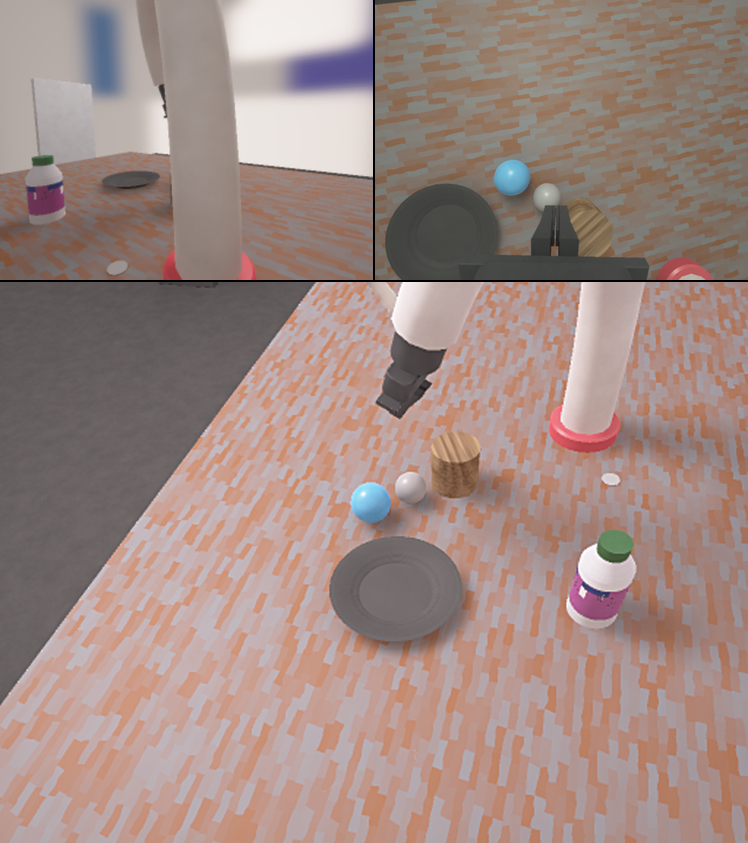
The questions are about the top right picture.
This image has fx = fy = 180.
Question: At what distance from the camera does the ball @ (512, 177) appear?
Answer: 8.6 inches

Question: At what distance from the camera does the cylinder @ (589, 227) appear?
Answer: 8.5 inches

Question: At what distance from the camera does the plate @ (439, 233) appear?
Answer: 9.7 inches

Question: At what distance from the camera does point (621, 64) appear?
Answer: 11.6 inches

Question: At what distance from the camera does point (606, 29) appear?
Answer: 11.6 inches

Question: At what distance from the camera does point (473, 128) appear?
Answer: 10.3 inches

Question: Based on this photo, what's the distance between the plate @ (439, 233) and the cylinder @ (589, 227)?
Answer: 8.3 inches

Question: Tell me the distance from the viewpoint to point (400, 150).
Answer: 9.9 inches

